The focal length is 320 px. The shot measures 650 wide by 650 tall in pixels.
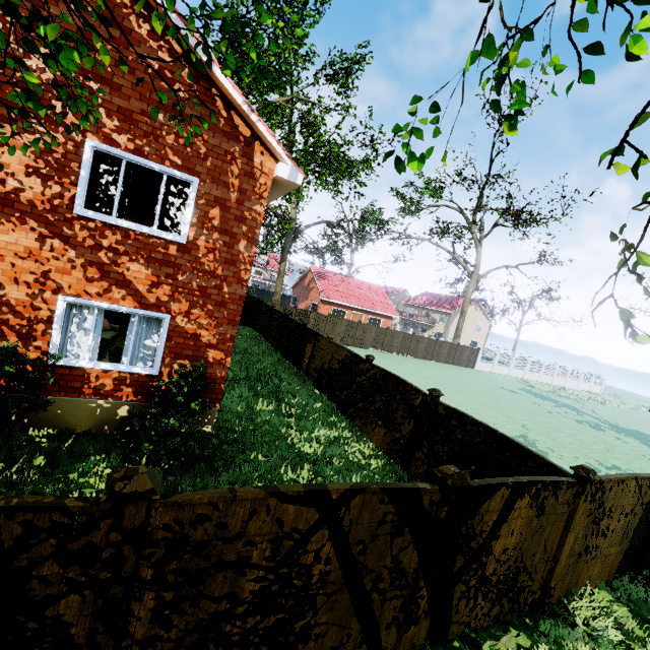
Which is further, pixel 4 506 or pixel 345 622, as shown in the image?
pixel 345 622

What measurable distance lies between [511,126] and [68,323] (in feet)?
26.2

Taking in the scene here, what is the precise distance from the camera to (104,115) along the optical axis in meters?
6.12

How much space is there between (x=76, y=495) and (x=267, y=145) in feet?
24.9

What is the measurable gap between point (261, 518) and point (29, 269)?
21.5 ft

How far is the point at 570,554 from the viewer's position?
5.50 metres

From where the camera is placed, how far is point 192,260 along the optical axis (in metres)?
7.21

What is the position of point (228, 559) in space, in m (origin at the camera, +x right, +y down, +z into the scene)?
(-0.85, 2.05, 2.85)

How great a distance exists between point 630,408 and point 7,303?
188 ft

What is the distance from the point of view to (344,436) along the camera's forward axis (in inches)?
396

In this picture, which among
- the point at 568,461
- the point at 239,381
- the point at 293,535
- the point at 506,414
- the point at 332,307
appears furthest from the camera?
the point at 332,307

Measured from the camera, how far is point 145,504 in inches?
94.7

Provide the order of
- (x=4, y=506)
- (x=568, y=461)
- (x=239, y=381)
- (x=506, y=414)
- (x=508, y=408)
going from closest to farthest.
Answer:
(x=4, y=506), (x=239, y=381), (x=568, y=461), (x=506, y=414), (x=508, y=408)

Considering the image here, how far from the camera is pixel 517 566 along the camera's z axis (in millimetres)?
4879

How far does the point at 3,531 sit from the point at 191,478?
14.4ft

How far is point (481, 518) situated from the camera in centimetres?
425

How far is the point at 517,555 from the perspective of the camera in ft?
15.8

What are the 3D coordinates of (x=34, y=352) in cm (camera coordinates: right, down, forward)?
(-571, 55, 638)

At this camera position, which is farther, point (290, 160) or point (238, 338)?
point (238, 338)

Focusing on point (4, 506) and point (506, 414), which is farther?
point (506, 414)

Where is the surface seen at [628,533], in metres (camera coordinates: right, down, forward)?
(5.92, 4.07, 6.34)

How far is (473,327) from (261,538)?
6188 cm

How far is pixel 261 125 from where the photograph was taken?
6.97 metres
